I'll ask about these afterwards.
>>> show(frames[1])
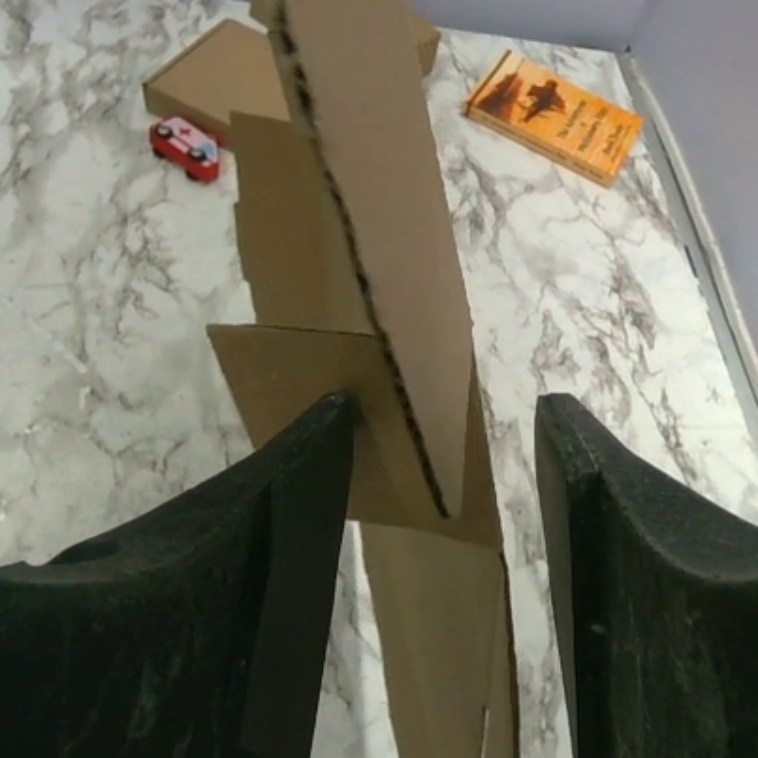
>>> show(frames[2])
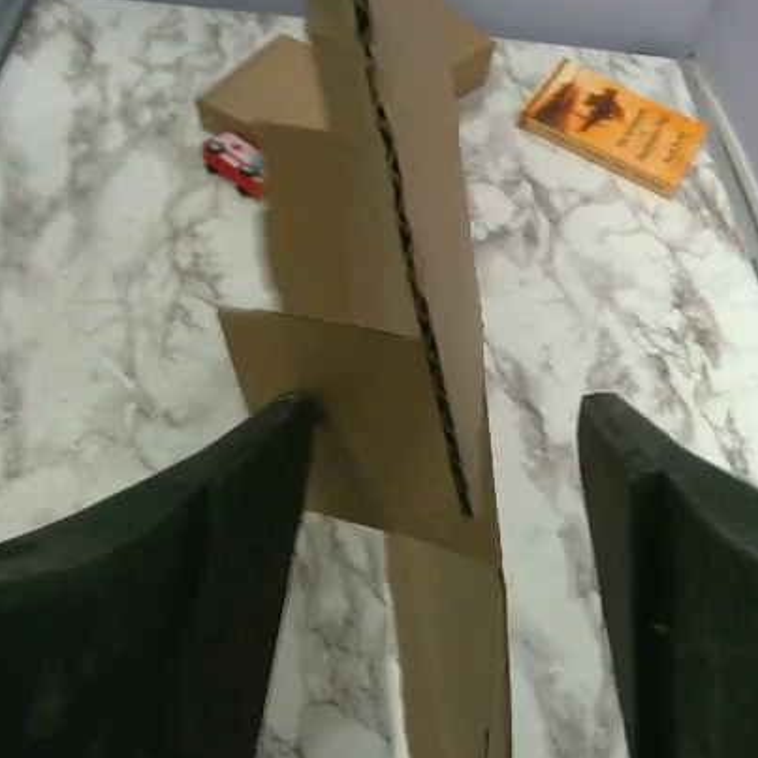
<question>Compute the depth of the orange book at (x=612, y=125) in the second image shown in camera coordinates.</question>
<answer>Roughly 759 millimetres from the viewpoint.</answer>
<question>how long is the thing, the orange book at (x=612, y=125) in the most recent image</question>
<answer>It's 178 millimetres long.</answer>
